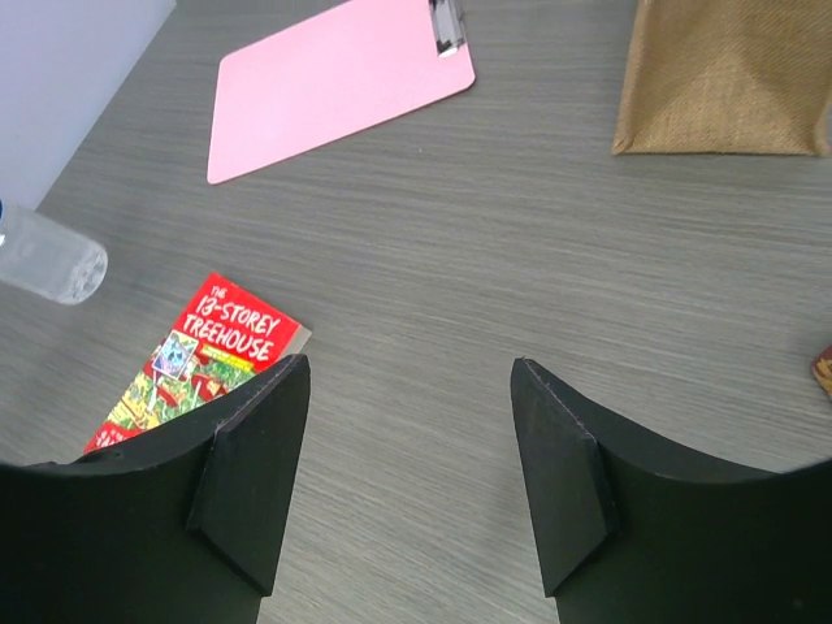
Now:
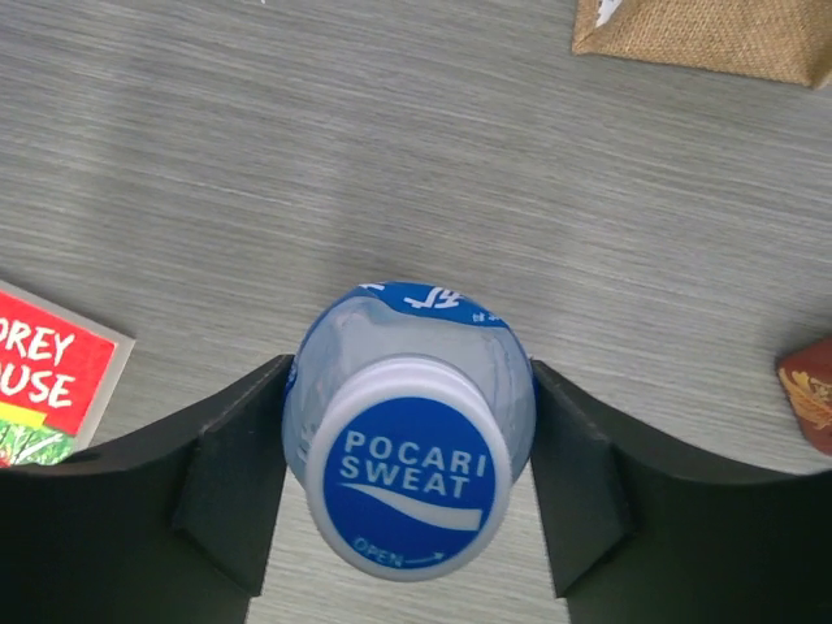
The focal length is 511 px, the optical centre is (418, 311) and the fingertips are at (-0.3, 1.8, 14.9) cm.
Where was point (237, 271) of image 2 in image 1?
[378, 292]
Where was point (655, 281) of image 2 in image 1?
[683, 298]
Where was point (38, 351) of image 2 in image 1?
[260, 328]
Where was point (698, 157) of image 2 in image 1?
[717, 210]
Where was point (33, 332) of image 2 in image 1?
[260, 317]
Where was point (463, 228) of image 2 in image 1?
[528, 264]
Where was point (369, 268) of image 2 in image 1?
[461, 290]
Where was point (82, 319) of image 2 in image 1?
[286, 314]
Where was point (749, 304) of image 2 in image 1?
[777, 317]
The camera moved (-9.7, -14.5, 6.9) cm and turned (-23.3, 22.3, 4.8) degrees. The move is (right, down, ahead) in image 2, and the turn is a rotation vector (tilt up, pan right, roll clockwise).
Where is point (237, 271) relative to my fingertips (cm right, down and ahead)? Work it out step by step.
In image 1: (378, 292)
Lens distortion: small
Without the rotation = (378, 292) rotated by (23.3, -22.3, -4.8) degrees = (127, 62)
Shift in y = 62 - 271 = -209 px
Pixels from centre = 62 - 311 = -249 px
Depth = (focal length · move down - pixels from centre · move ahead) / shift = (511 · (-14.5) - (-249) · 6.9) / (-209) = (-7409.5 - (-1718.1)) / (-209) = -5691.4 / (-209) = 27.2 cm
Right of the camera = (x - centre x) · depth / focal length = (237 - 418) · 27.2 / 511 = -9.6 cm
Down from the camera = (y - centre y) · depth / focal length = (271 - 311) · 27.2 / 511 = -2.1 cm
Offset = (right, down, depth) - fingertips = (-9.6, -2.1, 27.2) - (-0.3, 1.8, 14.9) = (-9.3, -3.9, 12.3) cm
Would closing now pinch that exact spot? no
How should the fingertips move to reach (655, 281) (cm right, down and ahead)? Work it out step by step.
In image 1: (683, 298)
Lens distortion: small
Without the rotation = (683, 298) rotated by (23.3, -22.3, -4.8) degrees = (465, 73)
Shift in y = 73 - 281 = -208 px
Pixels from centre = 73 - 311 = -238 px
Depth = (focal length · move down - pixels from centre · move ahead) / shift = (511 · (-14.5) - (-238) · 6.9) / (-208) = (-7409.5 - (-1642.2)) / (-208) = -5767.3 / (-208) = 27.7 cm
Right of the camera ≈ 13.0 cm
Down from the camera ≈ -1.6 cm
Offset = (right, down, depth) - fingertips = (13.0, -1.6, 27.7) - (-0.3, 1.8, 14.9) = (13.3, -3.4, 12.8) cm
Would closing now pinch that exact spot? no
